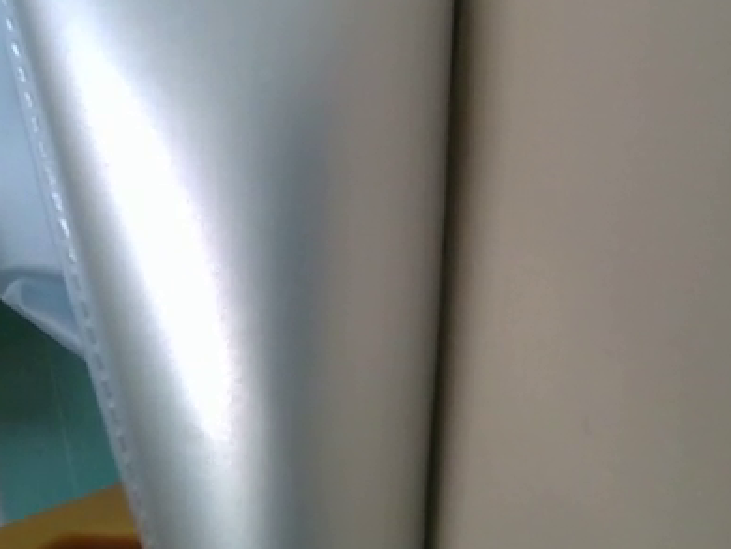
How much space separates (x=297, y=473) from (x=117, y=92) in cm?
3.2

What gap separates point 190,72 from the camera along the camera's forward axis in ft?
0.172

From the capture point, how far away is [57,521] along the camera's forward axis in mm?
72

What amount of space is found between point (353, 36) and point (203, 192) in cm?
1.6

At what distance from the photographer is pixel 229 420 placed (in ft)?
0.187

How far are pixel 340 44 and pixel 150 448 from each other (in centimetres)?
3.5

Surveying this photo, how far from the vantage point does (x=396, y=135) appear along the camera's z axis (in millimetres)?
56

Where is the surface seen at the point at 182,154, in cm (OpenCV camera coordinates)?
(-1.4, -0.9, 5.3)

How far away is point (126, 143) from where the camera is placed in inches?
2.10

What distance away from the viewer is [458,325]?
0.061 m

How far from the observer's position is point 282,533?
0.057 m

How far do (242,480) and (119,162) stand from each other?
1.01 inches

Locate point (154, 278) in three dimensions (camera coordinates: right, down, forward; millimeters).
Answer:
(-16, 0, 55)

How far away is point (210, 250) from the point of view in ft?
0.180

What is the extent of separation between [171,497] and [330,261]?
0.022 meters

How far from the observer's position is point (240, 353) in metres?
0.057

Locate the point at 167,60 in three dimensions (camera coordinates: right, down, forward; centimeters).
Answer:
(-1.4, -1.6, 5.2)

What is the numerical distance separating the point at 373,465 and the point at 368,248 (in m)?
0.017
